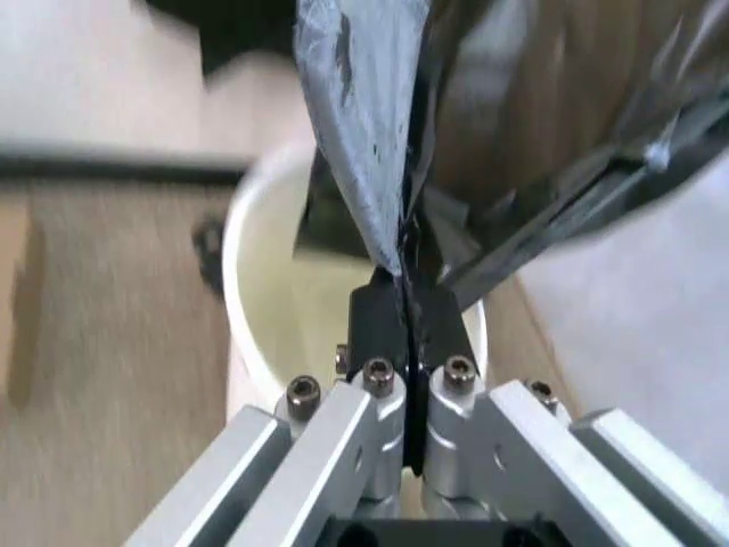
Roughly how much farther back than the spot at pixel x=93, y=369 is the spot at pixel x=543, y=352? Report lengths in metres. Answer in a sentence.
The spot at pixel x=543, y=352 is 0.357 m farther back.

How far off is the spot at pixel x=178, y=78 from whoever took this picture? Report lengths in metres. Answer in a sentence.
The spot at pixel x=178, y=78 sits about 0.522 m away.

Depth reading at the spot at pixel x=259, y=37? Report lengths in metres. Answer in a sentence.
Its depth is about 0.460 m.

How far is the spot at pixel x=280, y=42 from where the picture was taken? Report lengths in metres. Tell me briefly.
Depth: 0.476 m.

